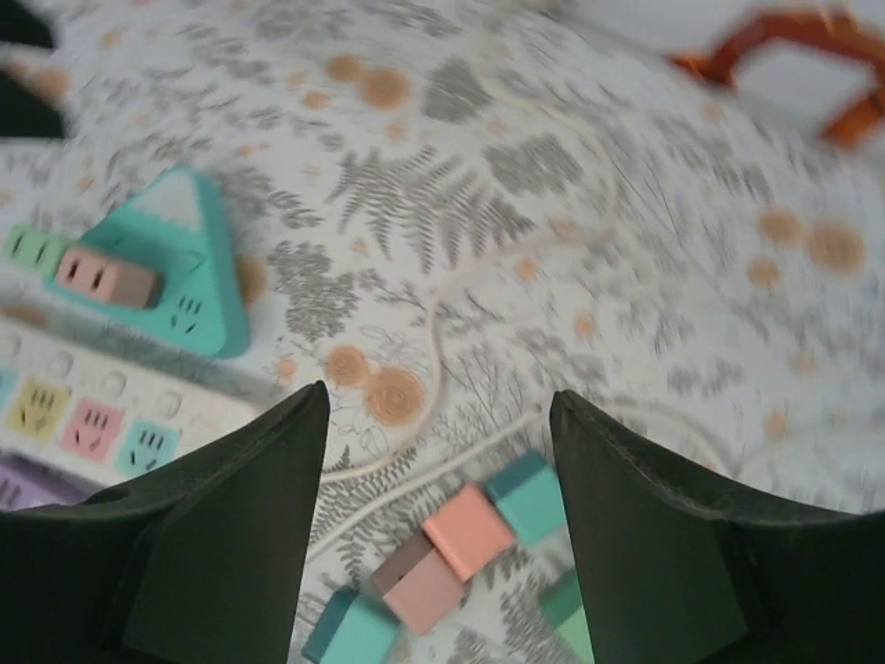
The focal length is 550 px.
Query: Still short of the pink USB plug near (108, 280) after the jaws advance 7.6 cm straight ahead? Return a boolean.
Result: True
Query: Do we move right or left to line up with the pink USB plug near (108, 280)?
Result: Left.
